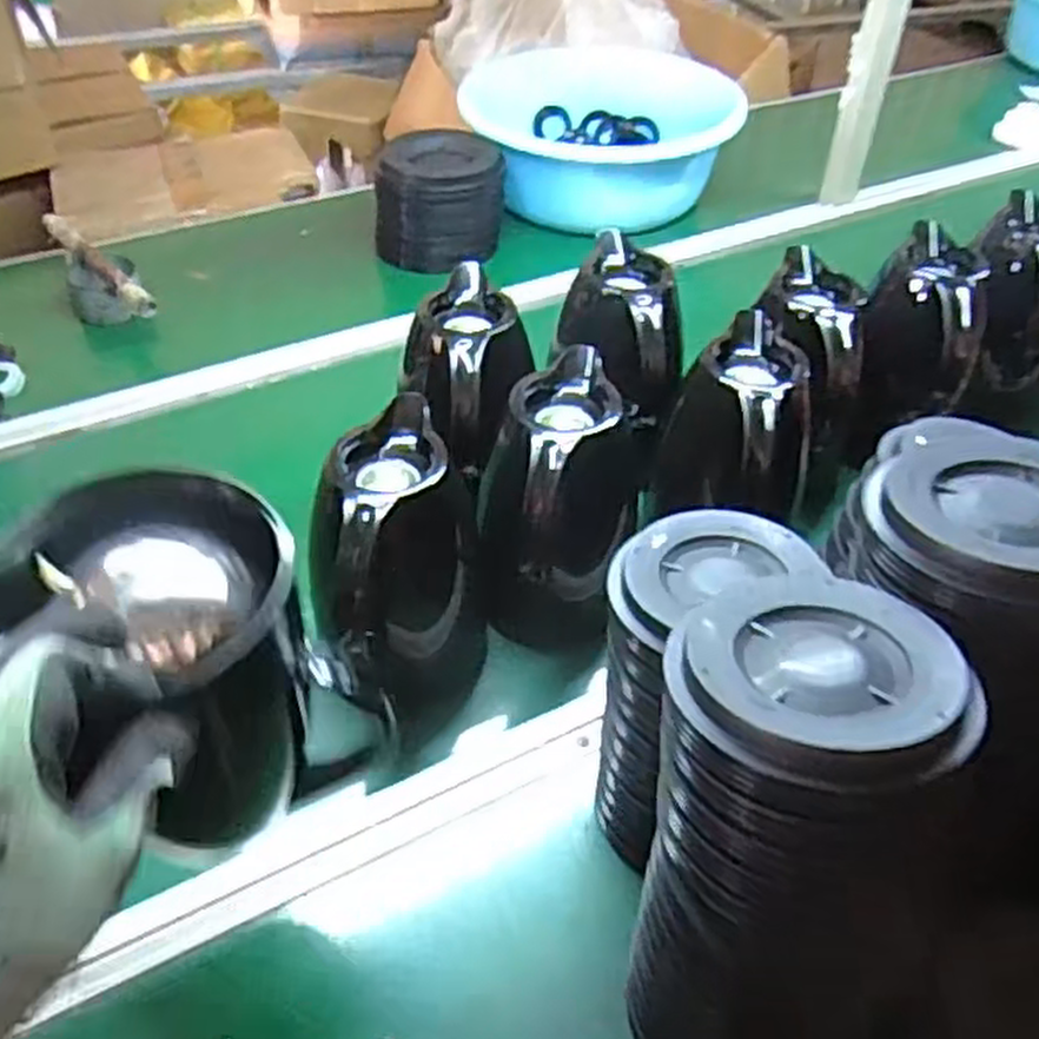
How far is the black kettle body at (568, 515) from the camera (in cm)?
71.6
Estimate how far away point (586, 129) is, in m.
1.27
